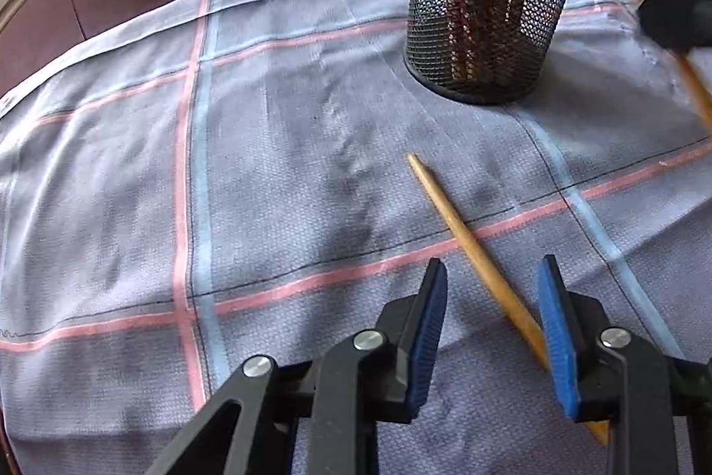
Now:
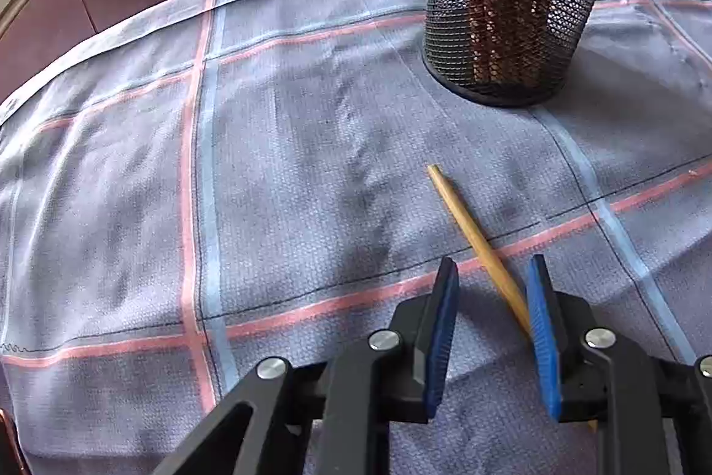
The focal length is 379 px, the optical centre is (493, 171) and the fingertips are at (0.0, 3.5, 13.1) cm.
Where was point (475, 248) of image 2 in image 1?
[453, 230]
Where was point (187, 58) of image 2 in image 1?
[182, 59]
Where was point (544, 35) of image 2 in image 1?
[518, 36]
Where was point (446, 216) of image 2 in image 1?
[425, 201]
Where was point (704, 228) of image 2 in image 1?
[675, 215]
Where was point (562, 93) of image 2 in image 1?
[536, 91]
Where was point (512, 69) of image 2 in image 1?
[487, 67]
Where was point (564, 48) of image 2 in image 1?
[537, 48]
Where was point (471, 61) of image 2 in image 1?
[449, 60]
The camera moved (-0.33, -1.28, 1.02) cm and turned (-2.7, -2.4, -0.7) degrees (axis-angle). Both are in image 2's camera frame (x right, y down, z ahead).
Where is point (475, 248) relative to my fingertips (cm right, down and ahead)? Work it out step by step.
Same point in image 1: (453, 230)
Lens distortion: small
With the camera's turn undone = (453, 230) rotated by (2.7, 2.4, 0.7) degrees = (469, 211)
Disparity in y = 211 - 248 = -37 px
Pixels from centre = 211 - 171 = 40 px
Depth = (focal length * move down - pixels from centre * move ahead) / disparity = (379 * (-1.28) - 40 * 1.02) / (-37) = (-485.12 - 40.8) / (-37) = -525.92 / (-37) = 14.2 cm
Right of the camera = (x - centre x) * depth / focal length = (475 - 493) * 14.2 / 379 = -0.7 cm
Down from the camera = (y - centre y) * depth / focal length = (248 - 171) * 14.2 / 379 = 2.9 cm
Offset = (right, down, depth) - fingertips = (-0.7, 2.9, 14.2) - (0.0, 3.5, 13.1) = (-0.7, -0.6, 1.1) cm
Between the fingers? maybe
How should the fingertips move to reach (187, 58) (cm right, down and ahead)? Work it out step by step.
Same point in image 1: (182, 59)
Lens distortion: too large to triangulate
Depth by eye ~ 16.5 cm
Right of the camera ~ -18.6 cm
Down from the camera ~ -6.8 cm
Offset = (right, down, depth) - fingertips = (-18.6, -6.8, 16.5) - (0.0, 3.5, 13.1) = (-18.6, -10.3, 3.4) cm
Between the fingers? no
